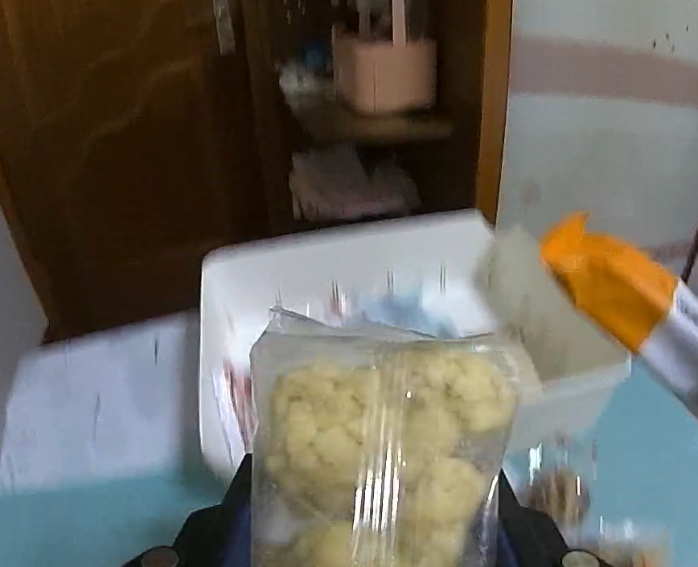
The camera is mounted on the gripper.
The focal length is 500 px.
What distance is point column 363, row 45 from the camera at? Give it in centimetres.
~88.9 cm
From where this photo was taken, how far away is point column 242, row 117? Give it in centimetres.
~135.6 cm
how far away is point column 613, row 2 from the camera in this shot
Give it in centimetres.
~75.9 cm
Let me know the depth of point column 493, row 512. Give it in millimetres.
~89 mm
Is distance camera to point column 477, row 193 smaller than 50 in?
Yes
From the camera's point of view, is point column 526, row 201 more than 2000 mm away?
No
